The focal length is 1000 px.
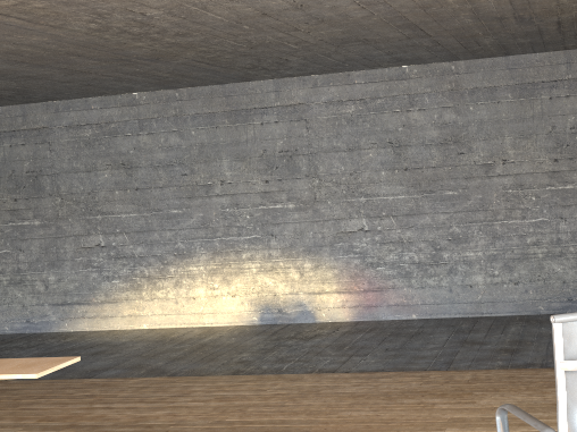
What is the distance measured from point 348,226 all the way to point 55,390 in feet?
12.6

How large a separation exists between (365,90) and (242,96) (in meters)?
1.34

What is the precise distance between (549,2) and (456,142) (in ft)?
11.5

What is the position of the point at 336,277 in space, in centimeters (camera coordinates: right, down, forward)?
(51, 64, 1050)

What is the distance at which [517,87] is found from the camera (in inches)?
388

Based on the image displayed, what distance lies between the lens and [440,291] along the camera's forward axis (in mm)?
10198

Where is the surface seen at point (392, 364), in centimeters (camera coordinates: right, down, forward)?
(83, 119, 802)

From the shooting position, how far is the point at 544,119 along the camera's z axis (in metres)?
9.80

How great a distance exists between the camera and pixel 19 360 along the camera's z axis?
4679 mm

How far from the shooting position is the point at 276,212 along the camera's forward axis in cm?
1065

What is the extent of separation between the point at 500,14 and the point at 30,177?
636 centimetres

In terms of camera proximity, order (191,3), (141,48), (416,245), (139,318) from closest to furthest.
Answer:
1. (191,3)
2. (141,48)
3. (416,245)
4. (139,318)

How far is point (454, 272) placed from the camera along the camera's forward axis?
10149 millimetres

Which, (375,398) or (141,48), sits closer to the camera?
(375,398)

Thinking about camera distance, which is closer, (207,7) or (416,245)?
(207,7)

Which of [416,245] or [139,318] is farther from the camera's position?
[139,318]

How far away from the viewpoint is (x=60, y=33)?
21.3 ft

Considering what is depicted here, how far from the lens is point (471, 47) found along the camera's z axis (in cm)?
887

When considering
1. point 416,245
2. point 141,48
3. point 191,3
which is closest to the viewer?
point 191,3

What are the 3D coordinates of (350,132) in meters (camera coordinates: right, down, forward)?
(0.64, -0.87, 10.37)

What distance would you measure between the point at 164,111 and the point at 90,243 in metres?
1.71

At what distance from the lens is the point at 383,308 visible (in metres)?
10.4

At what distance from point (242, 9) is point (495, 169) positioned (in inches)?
182
